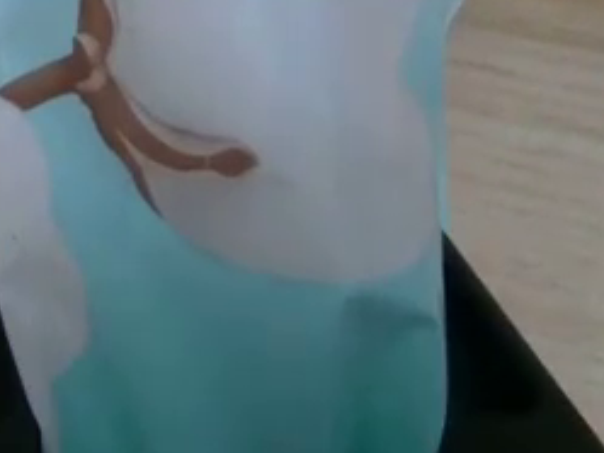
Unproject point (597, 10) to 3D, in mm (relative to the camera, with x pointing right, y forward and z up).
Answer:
(57, 171, 43)

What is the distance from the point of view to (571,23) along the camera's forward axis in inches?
6.69

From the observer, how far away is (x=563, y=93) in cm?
16.8

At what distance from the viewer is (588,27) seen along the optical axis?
6.70 inches

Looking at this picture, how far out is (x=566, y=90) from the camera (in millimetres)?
168

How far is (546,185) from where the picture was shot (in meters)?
0.165

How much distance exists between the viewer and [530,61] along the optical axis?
168 millimetres

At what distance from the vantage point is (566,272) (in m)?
0.163

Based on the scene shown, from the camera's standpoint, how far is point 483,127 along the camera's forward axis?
0.542 feet

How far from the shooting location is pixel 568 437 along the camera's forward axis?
8.5 centimetres
